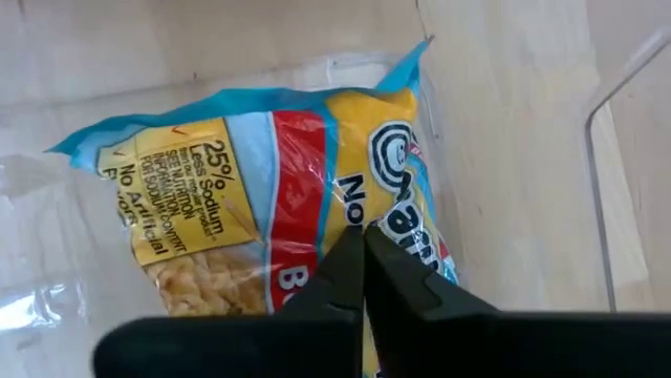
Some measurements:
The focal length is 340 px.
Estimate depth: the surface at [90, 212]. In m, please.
0.145 metres.

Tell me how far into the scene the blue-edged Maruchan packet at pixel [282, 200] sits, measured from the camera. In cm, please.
10.1 centimetres.

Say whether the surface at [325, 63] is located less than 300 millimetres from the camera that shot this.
Yes.

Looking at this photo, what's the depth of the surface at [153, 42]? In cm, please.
14.3 centimetres.

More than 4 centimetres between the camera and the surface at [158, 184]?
Yes.

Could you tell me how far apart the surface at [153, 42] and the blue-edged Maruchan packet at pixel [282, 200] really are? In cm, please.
9.9 centimetres.

